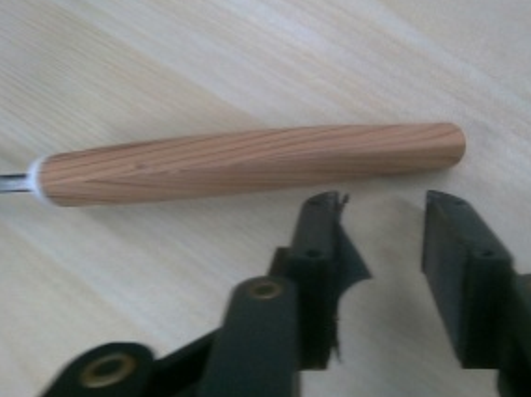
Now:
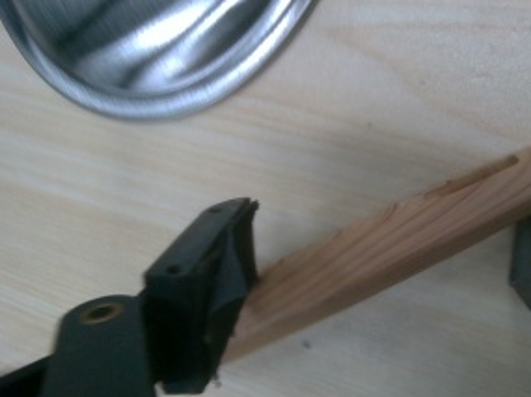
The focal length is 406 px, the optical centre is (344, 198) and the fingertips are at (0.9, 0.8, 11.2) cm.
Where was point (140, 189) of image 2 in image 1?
out of view
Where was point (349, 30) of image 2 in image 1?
out of view
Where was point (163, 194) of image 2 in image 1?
[114, 1]
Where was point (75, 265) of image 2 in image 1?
out of view
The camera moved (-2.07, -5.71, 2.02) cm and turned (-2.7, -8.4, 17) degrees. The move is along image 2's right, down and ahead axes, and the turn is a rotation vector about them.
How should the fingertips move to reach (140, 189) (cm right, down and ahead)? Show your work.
Match in image 1: out of view, so can't triangulate
Depth ≈ 15.0 cm
Right of the camera = (x - centre x) × depth / focal length = (140 - 344) × 15.0 / 406 = -7.5 cm
Down from the camera = (y - centre y) × depth / focal length = (189 - 198) × 15.0 / 406 = -0.3 cm
Offset = (right, down, depth) - fingertips = (-7.5, -0.3, 15.0) - (0.9, 0.8, 11.2) = (-8.4, -1.1, 3.8) cm
Would closing now pinch that exact spot? no
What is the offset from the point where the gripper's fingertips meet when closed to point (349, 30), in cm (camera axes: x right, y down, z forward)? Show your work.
Match in image 1: out of view, so can't triangulate
Depth ≈ 12.4 cm
Right of the camera = (x - centre x) × depth / focal length = (349 - 344) × 12.4 / 406 = 0.2 cm
Down from the camera = (y - centre y) × depth / focal length = (30 - 198) × 12.4 / 406 = -5.1 cm
Offset = (right, down, depth) - fingertips = (0.2, -5.1, 12.4) - (0.9, 0.8, 11.2) = (-0.7, -5.9, 1.2) cm
Would closing now pinch that exact spot? no
